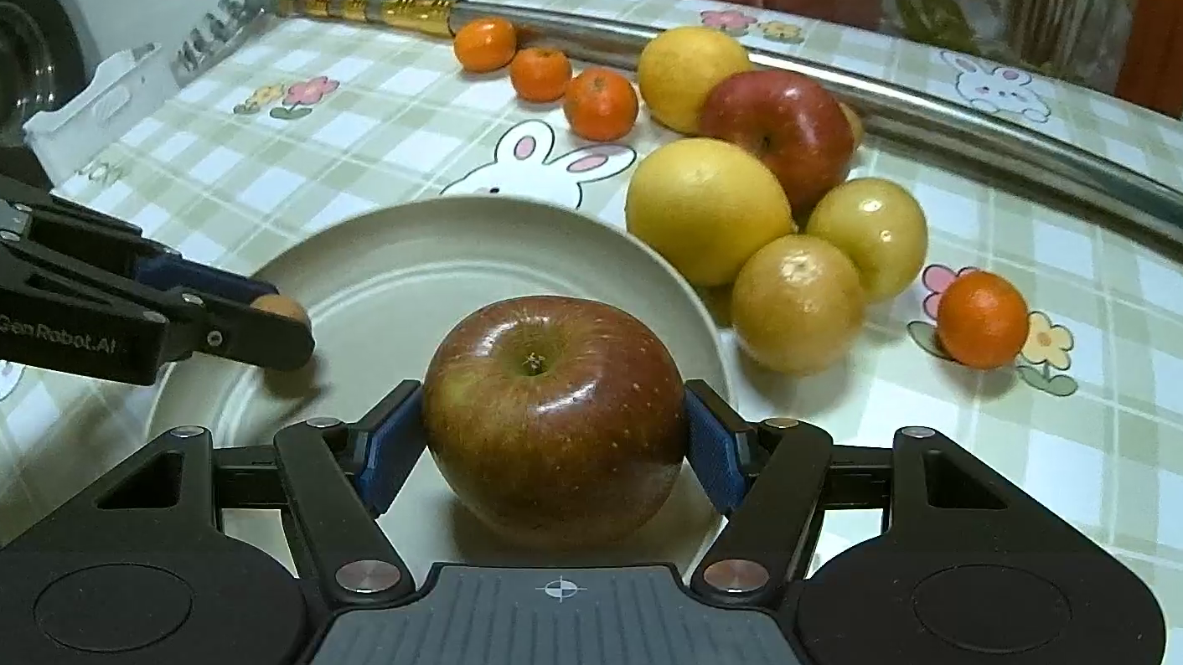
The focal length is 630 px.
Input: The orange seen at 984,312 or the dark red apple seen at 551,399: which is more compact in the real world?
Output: orange
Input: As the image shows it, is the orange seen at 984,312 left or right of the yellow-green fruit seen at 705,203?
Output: right
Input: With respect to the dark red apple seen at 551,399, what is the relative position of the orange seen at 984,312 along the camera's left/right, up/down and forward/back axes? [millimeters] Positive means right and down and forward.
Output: [+145, -7, +59]
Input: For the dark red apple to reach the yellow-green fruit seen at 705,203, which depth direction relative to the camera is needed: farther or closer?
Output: farther
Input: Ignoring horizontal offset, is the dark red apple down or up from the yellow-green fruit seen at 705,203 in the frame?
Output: down
